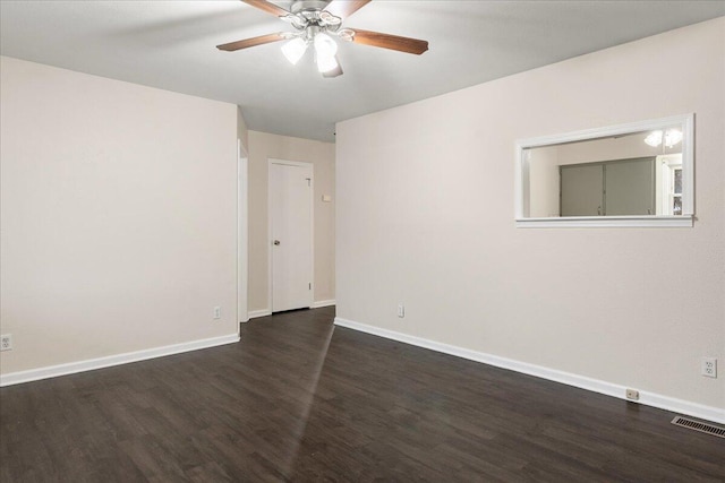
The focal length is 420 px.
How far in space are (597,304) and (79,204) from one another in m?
4.30

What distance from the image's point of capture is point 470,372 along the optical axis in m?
3.57

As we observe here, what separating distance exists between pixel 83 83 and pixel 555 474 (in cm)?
449

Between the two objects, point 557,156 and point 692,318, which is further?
point 557,156

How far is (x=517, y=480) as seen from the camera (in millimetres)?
2047

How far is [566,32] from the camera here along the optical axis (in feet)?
9.20

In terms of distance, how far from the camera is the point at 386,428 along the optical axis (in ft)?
8.51

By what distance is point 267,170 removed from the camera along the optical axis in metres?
5.92

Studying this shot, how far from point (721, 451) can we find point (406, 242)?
294cm

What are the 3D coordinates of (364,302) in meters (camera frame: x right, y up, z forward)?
(0.02, -0.74, 5.03)

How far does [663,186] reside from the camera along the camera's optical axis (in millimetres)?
4773

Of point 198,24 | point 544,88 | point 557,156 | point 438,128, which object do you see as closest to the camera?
point 198,24

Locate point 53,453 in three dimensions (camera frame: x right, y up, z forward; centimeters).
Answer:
(-170, -117, 230)

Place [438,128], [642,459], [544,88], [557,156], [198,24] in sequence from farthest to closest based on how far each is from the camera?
1. [557,156]
2. [438,128]
3. [544,88]
4. [198,24]
5. [642,459]

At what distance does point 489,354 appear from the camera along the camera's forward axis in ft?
12.5

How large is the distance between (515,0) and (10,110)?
378cm

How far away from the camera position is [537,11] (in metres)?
2.54

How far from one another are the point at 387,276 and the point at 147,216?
2.54 metres

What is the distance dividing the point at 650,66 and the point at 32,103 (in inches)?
184

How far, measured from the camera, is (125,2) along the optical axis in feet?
7.96

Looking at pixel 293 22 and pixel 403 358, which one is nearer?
pixel 293 22

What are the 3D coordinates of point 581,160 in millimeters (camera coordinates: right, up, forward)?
(2912, 1083, 5543)

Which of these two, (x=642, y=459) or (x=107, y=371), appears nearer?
(x=642, y=459)
